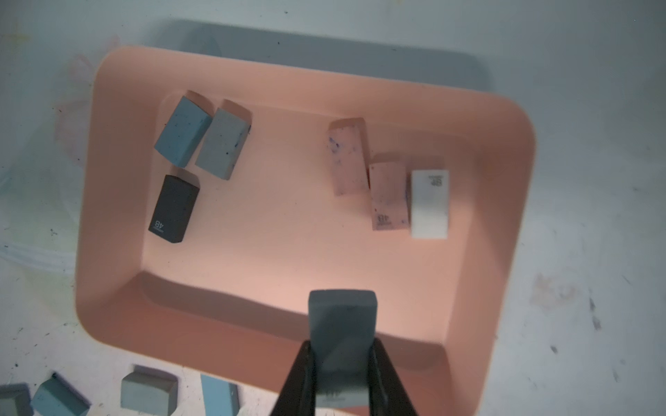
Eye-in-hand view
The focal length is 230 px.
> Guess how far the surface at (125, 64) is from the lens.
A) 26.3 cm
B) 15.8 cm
B
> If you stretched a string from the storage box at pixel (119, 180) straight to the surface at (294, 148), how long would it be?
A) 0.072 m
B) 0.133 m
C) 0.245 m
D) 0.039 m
B
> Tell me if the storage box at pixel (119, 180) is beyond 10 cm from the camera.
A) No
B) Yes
B
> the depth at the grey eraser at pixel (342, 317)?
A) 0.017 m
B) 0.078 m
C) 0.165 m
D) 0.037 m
B
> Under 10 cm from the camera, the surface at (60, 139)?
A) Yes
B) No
B
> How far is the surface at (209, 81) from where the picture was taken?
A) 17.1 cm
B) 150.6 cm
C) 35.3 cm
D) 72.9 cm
A
